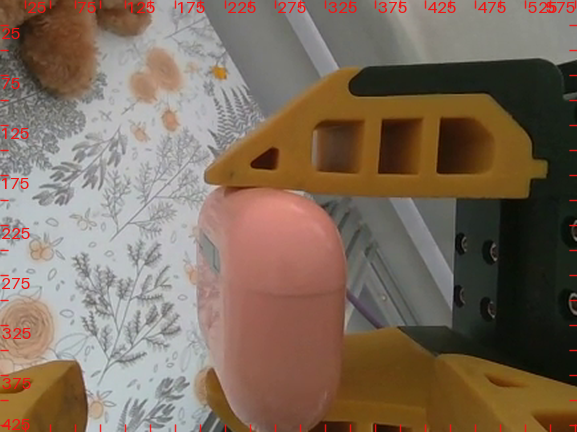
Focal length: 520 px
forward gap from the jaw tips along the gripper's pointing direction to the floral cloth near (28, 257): 8.5 inches.
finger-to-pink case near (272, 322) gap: 0.7 inches.
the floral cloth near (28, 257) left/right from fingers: Left by 5.7 inches.
